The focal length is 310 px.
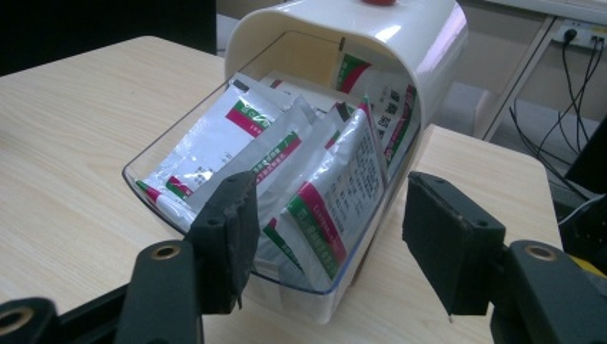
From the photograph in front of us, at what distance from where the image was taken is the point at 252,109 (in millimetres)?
177

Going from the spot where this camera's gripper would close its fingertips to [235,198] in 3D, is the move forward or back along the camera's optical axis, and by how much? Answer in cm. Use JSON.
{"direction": "back", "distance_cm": 3.2}

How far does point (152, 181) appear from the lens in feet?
0.544

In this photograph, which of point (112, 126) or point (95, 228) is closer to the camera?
point (95, 228)

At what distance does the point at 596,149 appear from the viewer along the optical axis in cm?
111.3

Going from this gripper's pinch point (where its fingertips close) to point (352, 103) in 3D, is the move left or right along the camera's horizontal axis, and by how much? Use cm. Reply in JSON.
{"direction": "right", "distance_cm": 2.4}

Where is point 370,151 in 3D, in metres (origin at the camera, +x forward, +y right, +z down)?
(0.143, 0.031, -0.009)

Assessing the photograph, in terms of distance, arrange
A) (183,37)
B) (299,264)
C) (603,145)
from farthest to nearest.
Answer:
(603,145) > (183,37) > (299,264)

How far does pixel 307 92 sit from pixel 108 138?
31.2 centimetres

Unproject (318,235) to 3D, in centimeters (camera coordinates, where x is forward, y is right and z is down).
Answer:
(12.2, 0.6, 2.5)

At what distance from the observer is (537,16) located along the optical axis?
116.6 centimetres

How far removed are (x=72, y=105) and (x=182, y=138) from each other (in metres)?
0.387

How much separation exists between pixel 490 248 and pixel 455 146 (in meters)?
0.435

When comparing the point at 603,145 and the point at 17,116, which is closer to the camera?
the point at 17,116

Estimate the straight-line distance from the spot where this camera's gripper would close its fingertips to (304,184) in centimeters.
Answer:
0.9

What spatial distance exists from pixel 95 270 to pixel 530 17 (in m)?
1.541

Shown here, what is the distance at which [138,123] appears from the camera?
42.6 cm

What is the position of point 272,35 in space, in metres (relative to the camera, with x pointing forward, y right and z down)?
(0.216, -0.021, -0.095)

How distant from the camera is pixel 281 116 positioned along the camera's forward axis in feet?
0.482

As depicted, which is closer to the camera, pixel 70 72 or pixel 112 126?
pixel 112 126

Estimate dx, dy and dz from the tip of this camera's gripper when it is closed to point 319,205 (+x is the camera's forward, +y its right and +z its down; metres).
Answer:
(0.006, -0.002, 0.006)

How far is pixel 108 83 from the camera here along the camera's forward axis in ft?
1.635

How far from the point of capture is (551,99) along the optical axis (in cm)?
128.1

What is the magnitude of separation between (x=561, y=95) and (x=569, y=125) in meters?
0.423

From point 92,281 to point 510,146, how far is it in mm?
1830

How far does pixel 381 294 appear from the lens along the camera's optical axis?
272 millimetres

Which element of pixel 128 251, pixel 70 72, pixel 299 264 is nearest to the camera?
pixel 299 264
